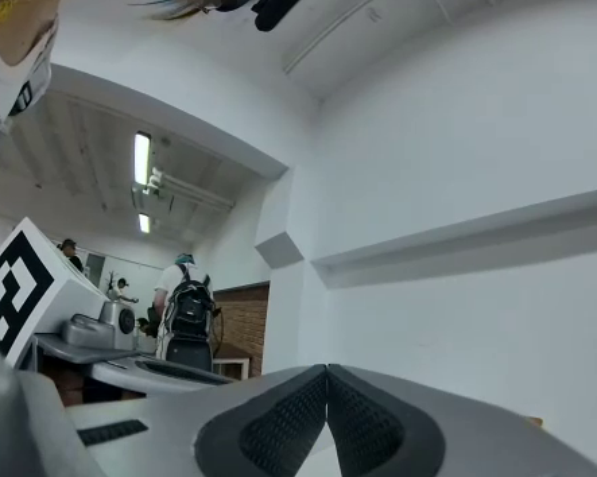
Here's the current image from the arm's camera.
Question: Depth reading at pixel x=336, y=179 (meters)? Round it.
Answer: 1.3 m

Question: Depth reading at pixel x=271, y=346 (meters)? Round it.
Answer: 1.2 m

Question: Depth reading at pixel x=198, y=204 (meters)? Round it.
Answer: 3.7 m

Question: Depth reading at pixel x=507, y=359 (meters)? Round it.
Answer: 0.4 m

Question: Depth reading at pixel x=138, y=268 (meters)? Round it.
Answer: 4.8 m

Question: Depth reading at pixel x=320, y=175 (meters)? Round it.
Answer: 1.4 m

